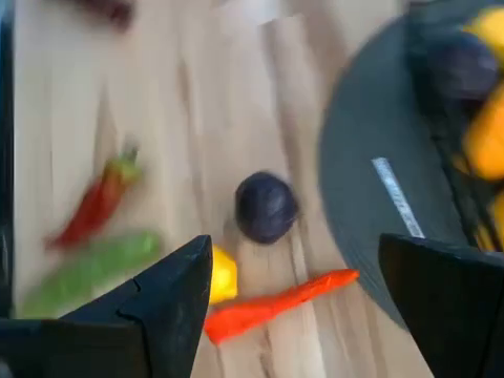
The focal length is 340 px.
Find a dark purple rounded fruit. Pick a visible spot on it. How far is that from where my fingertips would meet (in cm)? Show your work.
Where the fingertips would meet: pixel (297, 247), depth ≈ 10.9 cm
Dark purple rounded fruit: pixel (267, 209), depth ≈ 28.7 cm
Ahead = object depth - fingertip depth = 28.7 - 10.9 = 17.8 cm
Right of the fingertips ≈ -0.9 cm
Down from the fingertips ≈ -0.2 cm
Distance = √(ahead² + right² + down²) = √(17.8² + (-0.9)² + (-0.2)²) = 17.8 cm
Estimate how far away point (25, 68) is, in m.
0.425
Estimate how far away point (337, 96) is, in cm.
34.8
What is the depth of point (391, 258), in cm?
9.6
